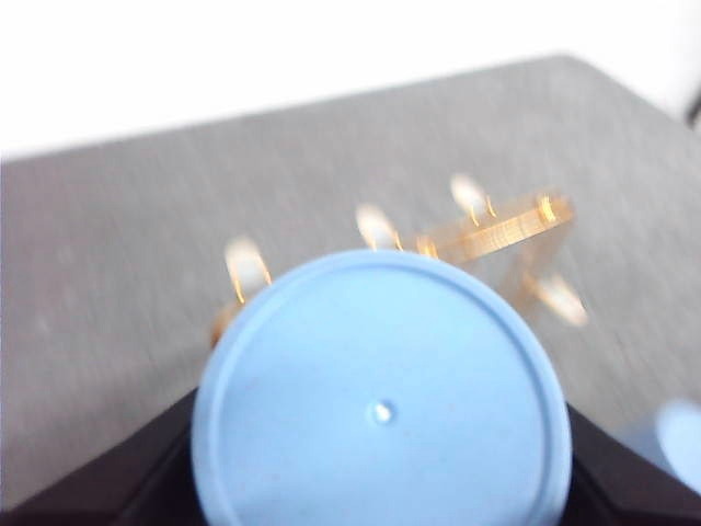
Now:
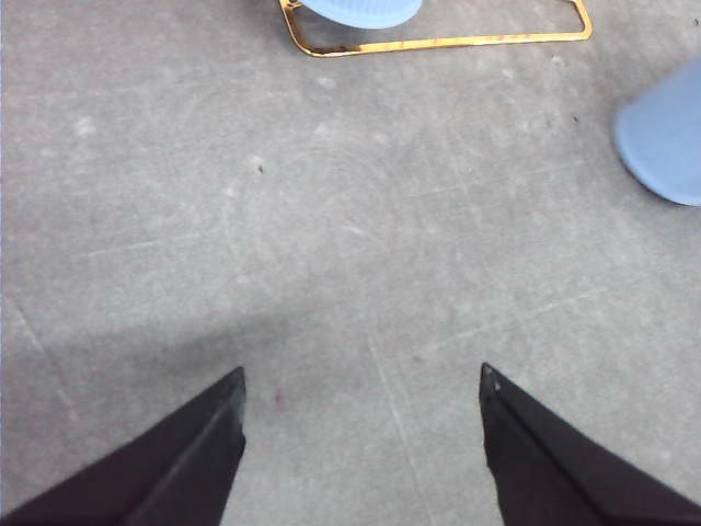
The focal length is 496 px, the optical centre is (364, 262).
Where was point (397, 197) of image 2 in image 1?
out of view
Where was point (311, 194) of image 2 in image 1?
out of view
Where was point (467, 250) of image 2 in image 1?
out of view
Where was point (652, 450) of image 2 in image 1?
out of view
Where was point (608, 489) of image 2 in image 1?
on the gripper
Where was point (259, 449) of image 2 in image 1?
out of view
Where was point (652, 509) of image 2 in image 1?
on the gripper
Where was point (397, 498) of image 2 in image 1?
out of view
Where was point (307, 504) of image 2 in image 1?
out of view
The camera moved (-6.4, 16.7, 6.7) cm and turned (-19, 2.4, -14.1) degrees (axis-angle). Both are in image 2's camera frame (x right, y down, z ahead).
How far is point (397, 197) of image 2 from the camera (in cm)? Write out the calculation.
Match in image 1: out of view, so can't triangulate
Depth ≈ 27.0 cm
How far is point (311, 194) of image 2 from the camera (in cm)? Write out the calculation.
Match in image 1: out of view, so can't triangulate
Depth ≈ 25.6 cm
